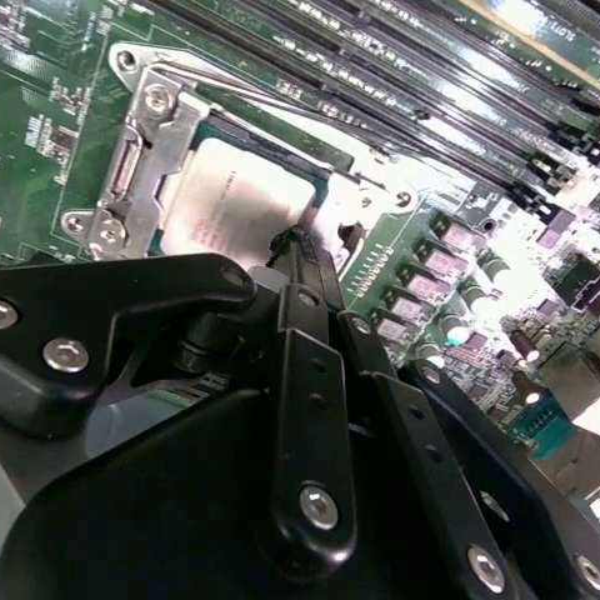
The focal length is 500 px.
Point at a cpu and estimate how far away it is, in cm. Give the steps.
Pixel: (236, 201)
Endpoints: (171, 183), (274, 235)
Span in the image = √((274 - 171)² + (235 - 183)²) = 115 px
Actual span ≈ 3.6 cm
Depth = focal length × actual span / span in the image = 500 × 3.6 / 115 = 15.7 cm
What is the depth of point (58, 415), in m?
0.07
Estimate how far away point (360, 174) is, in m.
0.16
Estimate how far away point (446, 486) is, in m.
0.08
